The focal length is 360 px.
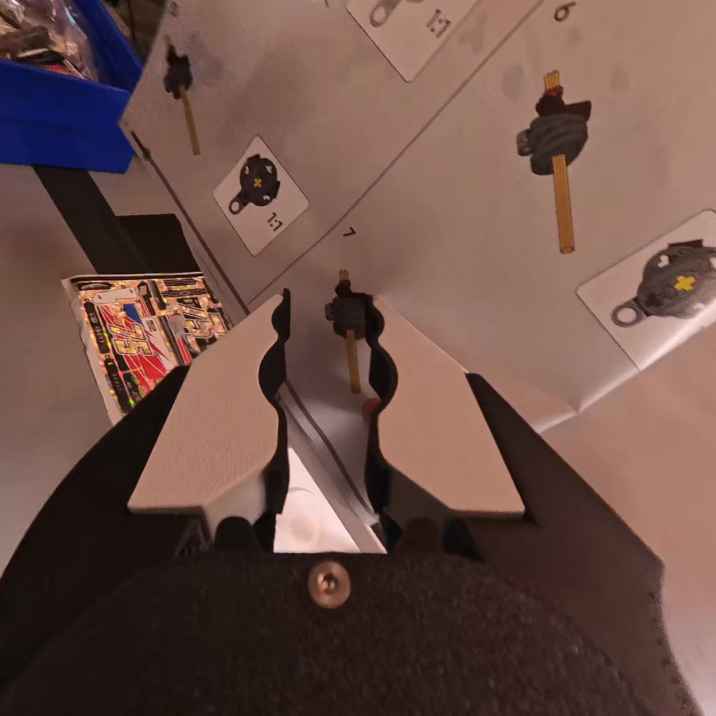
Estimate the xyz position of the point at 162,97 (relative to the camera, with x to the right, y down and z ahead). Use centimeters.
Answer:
(-9.4, -12.5, 15.6)

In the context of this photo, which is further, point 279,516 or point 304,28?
point 279,516

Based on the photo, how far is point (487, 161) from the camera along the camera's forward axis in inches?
4.85

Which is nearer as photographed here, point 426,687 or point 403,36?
point 426,687

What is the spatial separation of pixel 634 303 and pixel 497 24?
0.099 metres

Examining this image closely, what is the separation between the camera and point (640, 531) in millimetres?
140

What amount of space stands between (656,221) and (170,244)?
1.322ft

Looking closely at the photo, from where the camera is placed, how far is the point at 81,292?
0.285m

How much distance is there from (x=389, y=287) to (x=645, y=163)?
0.282 ft

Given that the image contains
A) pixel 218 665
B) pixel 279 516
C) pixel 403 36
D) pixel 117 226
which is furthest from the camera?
pixel 117 226

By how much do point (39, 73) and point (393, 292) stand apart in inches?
13.33

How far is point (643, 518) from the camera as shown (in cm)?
13.9

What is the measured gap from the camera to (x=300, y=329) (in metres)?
0.159

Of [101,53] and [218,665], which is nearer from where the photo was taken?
[218,665]

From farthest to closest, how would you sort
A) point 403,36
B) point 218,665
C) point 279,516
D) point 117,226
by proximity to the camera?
1. point 117,226
2. point 279,516
3. point 403,36
4. point 218,665

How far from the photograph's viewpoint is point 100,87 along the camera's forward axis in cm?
27.7

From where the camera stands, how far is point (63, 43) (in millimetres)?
277

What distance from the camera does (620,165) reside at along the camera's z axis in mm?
113

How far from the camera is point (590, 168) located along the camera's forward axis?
11.5 cm

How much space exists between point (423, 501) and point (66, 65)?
445mm

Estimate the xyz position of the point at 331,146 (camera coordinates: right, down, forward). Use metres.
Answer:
(-0.012, -0.086, 0.140)

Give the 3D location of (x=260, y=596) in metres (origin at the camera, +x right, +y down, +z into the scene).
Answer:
(-0.013, 0.031, 0.050)
